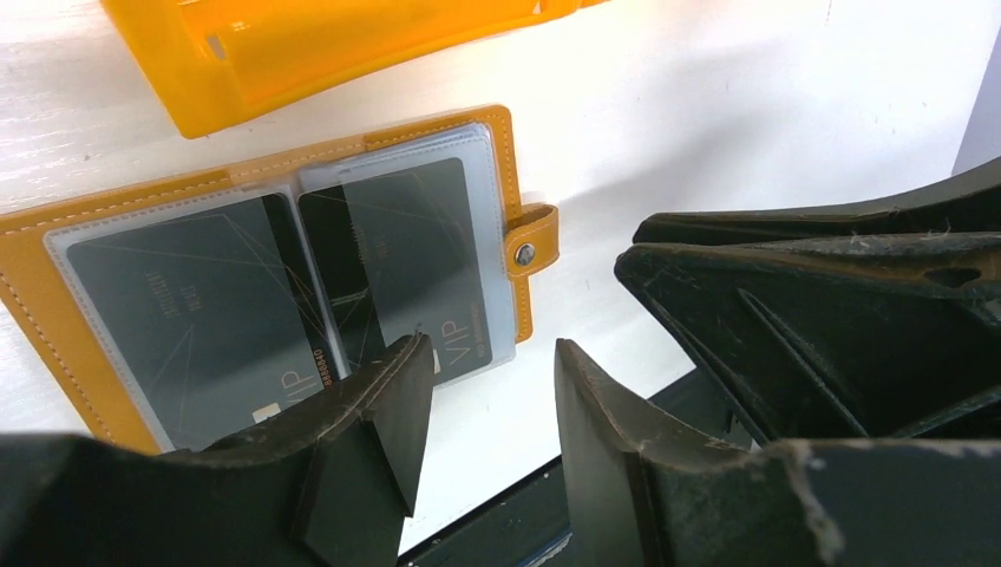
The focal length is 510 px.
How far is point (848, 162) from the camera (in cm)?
37.1
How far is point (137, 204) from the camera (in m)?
0.135
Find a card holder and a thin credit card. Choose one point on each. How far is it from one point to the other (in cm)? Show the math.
Card holder: at (185, 313), depth ~ 14.8 cm
Thin credit card: at (196, 284), depth ~ 14.7 cm
Gap across the image ~ 0.9 cm
Depth gap = 14.8 - 14.7 = 0.1 cm
Total distance = sqrt(gap across the image**2 + depth gap**2) = sqrt(0.9**2 + 0.1**2) = 0.9 cm
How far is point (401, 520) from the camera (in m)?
0.113
